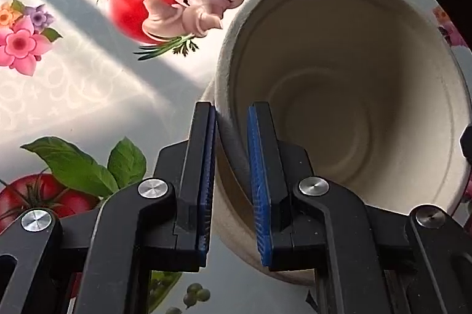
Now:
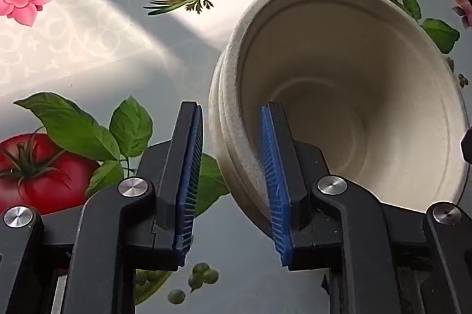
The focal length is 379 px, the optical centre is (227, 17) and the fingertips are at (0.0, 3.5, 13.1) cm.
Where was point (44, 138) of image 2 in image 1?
[49, 178]
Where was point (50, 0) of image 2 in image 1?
[48, 50]
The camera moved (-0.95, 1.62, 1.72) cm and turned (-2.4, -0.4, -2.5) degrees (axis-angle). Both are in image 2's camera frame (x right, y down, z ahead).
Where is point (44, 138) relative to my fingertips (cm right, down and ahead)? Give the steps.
Same point in image 1: (49, 178)
Lens distortion: too large to triangulate
Estimated depth ≈ 15.6 cm
Right of the camera ≈ -8.6 cm
Down from the camera ≈ 5.7 cm
Offset = (right, down, depth) - fingertips = (-8.6, 5.7, 15.6) - (0.0, 3.5, 13.1) = (-8.6, 2.2, 2.5) cm
If I closed now, would that point be between the fingertips? no
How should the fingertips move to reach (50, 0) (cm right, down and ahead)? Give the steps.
Same point in image 1: (48, 50)
Lens distortion: too large to triangulate
Estimated depth ≈ 19.7 cm
Right of the camera ≈ -10.0 cm
Down from the camera ≈ -1.0 cm
Offset = (right, down, depth) - fingertips = (-10.0, -1.0, 19.7) - (0.0, 3.5, 13.1) = (-10.0, -4.5, 6.6) cm
If I closed now, would that point be between the fingertips? no
